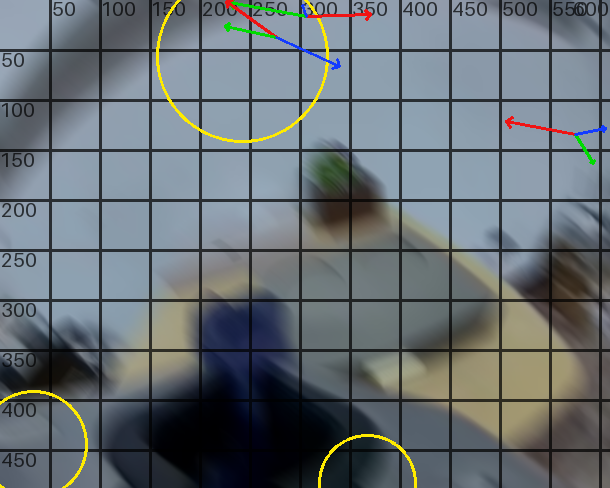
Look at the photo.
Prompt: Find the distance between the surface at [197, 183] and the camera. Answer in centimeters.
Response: Around 53.4 centimeters.

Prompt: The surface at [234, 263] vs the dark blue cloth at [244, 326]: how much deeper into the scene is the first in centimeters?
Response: The surface at [234, 263] is farther by 28.8 centimeters.

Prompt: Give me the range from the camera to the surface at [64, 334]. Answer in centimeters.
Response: I'd say 43.8 centimeters.

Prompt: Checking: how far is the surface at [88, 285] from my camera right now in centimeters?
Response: It's roughly 57.9 centimeters from the lens.

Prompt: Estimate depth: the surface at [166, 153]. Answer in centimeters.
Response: The surface at [166, 153] sits about 47.9 centimeters away.

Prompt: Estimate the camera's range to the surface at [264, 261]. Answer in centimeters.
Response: The depth is 39.6 centimeters.

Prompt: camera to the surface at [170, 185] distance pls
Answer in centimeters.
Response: Looks like 51.7 centimeters.

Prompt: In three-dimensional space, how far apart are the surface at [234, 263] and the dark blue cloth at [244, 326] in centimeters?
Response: Looks like 30.7 centimeters.

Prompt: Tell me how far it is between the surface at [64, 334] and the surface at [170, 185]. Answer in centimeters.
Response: About 81.6 centimeters, straight-line.

